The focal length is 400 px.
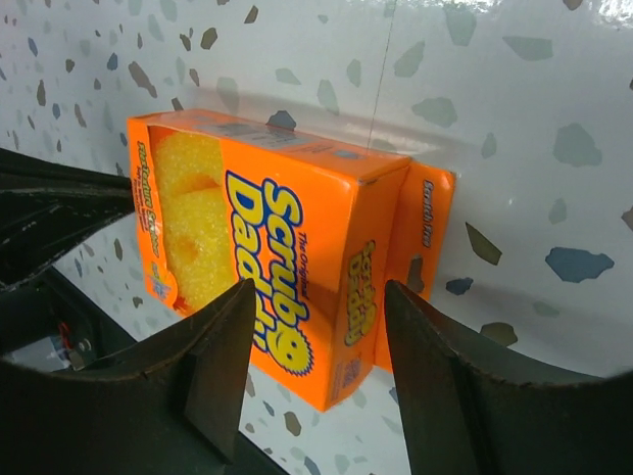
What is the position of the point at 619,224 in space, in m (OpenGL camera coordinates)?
(0.093, 0.004, -0.121)

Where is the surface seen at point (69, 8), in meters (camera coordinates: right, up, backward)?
(-0.168, 0.156, -0.274)

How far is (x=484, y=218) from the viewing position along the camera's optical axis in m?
0.145

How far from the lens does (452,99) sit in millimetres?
140

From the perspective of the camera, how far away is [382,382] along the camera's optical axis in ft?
0.656

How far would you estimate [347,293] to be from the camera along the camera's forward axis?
0.147 metres

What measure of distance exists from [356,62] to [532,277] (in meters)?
0.105

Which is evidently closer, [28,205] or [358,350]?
[358,350]

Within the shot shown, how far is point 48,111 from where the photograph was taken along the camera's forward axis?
343mm

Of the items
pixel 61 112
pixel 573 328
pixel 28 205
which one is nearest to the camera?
pixel 573 328

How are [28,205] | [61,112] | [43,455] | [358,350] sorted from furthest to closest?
[61,112] > [28,205] > [358,350] > [43,455]

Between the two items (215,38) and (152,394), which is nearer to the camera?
(152,394)

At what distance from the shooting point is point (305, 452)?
259 millimetres

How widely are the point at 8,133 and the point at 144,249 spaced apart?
31.6 centimetres

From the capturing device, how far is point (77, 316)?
422 mm

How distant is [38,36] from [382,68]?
30.3cm

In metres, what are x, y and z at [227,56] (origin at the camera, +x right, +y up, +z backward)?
(-0.044, 0.090, -0.199)

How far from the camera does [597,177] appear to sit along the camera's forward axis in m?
0.121

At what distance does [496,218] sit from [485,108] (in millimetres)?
38

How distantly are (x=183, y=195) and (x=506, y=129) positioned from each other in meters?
0.138

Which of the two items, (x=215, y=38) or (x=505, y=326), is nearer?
(x=505, y=326)

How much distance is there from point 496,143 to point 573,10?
0.137 feet

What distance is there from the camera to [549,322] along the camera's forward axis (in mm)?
142
